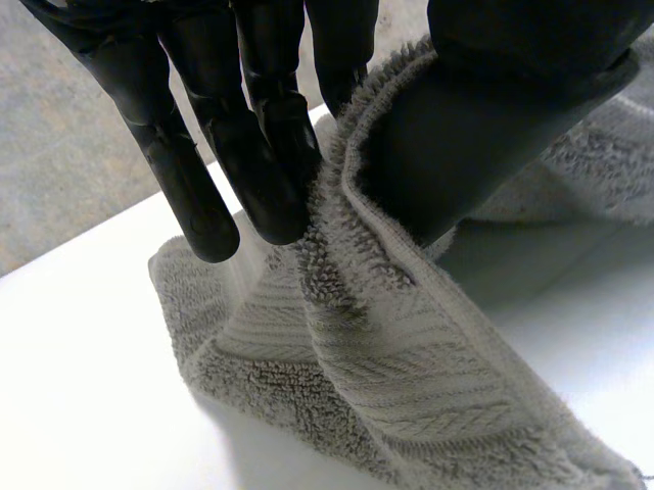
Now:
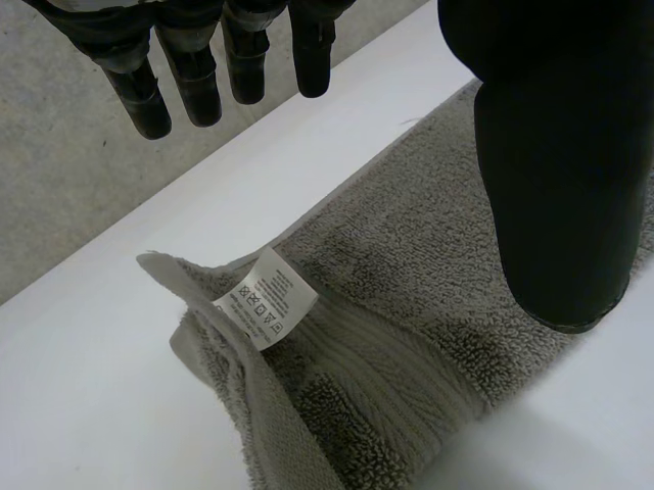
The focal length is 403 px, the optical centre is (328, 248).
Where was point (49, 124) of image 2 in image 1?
[99, 90]
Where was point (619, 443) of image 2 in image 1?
out of view
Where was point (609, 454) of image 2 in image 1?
out of view
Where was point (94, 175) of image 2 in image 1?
[134, 147]
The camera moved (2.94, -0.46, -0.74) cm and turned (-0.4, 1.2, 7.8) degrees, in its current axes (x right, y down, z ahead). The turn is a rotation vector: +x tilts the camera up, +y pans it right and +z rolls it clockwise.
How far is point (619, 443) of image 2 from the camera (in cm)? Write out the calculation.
Match in image 1: out of view, so can't triangulate
Depth by eye ≈ 19.2 cm
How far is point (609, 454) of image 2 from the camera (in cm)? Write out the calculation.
Match in image 1: out of view, so can't triangulate
Depth by eye ≈ 19.1 cm
